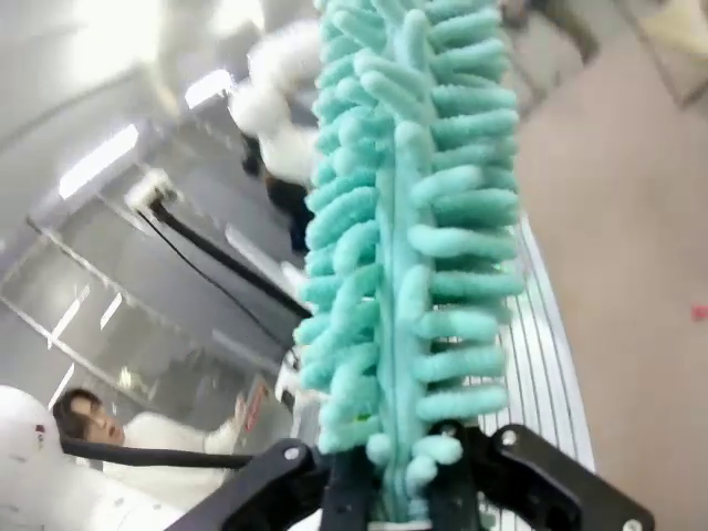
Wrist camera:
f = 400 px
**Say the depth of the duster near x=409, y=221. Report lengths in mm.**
96 mm

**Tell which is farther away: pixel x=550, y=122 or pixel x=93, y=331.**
pixel x=93, y=331

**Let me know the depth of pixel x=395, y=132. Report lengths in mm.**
97 mm

